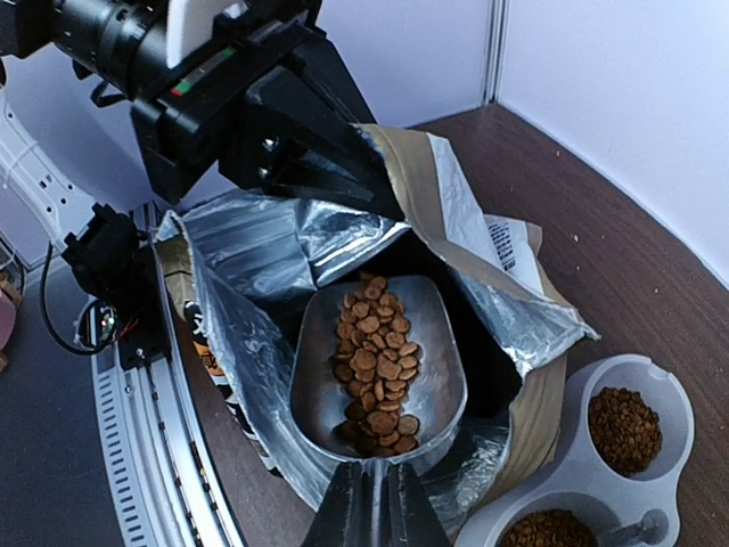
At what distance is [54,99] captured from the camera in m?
0.383

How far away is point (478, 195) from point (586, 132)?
0.280m

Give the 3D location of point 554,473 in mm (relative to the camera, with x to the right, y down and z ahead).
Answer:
(151, 167, 263)

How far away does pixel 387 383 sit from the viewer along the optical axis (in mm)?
153

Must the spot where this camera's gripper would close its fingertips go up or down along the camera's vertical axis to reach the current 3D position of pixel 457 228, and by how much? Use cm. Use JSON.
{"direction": "up", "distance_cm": 7.1}

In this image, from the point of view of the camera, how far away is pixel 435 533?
5.9 centimetres

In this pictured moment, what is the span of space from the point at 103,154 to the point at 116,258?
253 millimetres

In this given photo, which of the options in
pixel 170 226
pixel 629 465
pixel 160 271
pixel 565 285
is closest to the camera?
pixel 170 226

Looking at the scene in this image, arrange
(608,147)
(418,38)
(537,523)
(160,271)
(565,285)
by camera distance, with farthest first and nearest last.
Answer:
(418,38) → (608,147) → (160,271) → (565,285) → (537,523)

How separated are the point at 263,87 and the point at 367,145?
0.144ft

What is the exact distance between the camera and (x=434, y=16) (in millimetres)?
599

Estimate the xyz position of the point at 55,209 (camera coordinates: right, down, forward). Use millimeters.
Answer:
(-322, -63, 301)

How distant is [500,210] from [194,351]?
1.466ft

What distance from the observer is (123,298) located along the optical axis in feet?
1.308

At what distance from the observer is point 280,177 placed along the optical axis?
6.42 inches

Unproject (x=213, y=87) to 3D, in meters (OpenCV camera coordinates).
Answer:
(-0.051, -0.060, 0.110)

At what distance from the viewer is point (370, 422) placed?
5.60 inches

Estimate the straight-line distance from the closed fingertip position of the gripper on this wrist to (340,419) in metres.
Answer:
0.053

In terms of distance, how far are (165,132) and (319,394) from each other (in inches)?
4.39

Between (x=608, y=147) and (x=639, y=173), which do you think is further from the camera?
(x=608, y=147)

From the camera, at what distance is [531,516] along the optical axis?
26.9cm

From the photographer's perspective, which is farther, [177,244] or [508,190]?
[508,190]

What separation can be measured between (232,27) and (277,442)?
0.149 metres

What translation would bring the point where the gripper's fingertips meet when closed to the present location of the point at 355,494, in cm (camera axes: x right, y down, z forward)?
(-0.5, -0.6, -1.7)

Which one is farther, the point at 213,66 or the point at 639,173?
the point at 639,173

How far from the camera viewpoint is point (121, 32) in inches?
4.54

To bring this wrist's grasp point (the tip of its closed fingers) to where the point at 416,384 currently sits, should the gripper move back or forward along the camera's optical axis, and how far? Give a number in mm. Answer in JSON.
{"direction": "forward", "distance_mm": 60}
